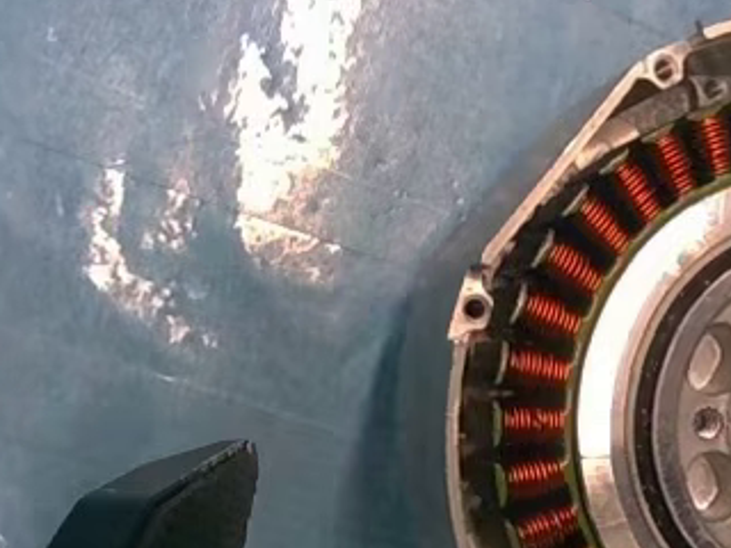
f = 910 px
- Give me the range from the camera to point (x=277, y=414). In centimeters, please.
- about 13.1 centimeters
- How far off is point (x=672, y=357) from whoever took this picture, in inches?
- about 4.2 inches
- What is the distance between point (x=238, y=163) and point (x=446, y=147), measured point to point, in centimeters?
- about 3.1 centimeters
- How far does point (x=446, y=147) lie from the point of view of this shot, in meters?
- about 0.139 meters
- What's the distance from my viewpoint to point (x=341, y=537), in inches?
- about 5.2 inches
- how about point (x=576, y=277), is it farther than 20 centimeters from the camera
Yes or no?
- no
